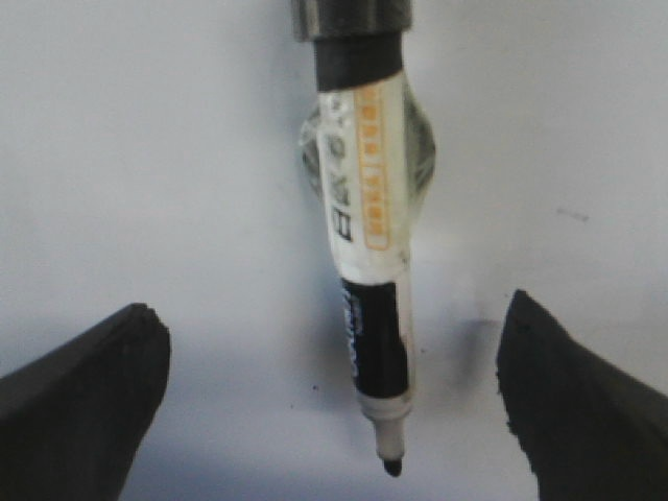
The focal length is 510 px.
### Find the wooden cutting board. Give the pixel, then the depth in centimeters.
No wooden cutting board in this image

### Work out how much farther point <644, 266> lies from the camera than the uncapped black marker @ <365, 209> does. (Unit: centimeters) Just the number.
4.7

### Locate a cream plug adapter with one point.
Not in view

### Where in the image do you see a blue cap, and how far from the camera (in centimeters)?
Not in this picture

